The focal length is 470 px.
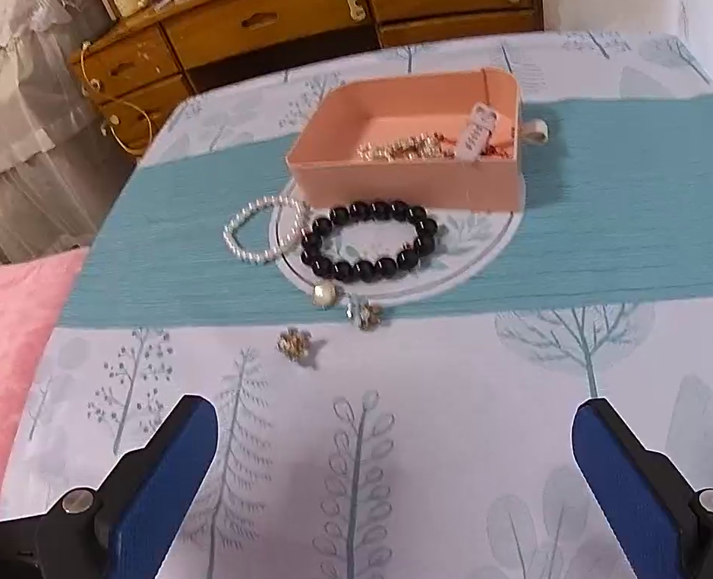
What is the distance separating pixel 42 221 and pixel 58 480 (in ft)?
5.095

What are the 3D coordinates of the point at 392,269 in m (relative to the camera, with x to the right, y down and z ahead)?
(0.024, -0.014, 0.311)

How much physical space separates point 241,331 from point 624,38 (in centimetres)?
54.2

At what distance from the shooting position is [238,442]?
274 mm

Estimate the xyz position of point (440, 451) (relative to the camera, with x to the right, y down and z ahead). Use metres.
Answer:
(0.044, 0.087, 0.236)

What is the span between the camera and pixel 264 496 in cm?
24.7

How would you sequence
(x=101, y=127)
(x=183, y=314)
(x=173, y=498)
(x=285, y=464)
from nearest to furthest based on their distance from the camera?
(x=173, y=498), (x=285, y=464), (x=183, y=314), (x=101, y=127)

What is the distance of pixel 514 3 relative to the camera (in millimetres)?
795

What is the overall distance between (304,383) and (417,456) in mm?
87

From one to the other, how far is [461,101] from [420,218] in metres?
0.150

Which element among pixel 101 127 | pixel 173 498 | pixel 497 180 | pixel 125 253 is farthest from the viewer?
pixel 101 127

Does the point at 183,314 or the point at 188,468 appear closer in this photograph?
the point at 188,468

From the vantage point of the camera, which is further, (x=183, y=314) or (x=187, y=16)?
(x=187, y=16)

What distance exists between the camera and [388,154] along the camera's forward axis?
1.264ft

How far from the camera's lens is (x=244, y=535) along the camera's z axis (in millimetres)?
234

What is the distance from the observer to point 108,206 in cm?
136.8

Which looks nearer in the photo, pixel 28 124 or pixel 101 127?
pixel 28 124

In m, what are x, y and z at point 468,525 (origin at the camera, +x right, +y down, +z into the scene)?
(0.054, 0.119, 0.207)

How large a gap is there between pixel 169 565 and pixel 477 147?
33.6 cm

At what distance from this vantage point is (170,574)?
228 millimetres

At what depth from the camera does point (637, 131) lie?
13.37 inches

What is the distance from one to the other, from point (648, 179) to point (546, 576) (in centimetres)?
29.3

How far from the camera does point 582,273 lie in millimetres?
274
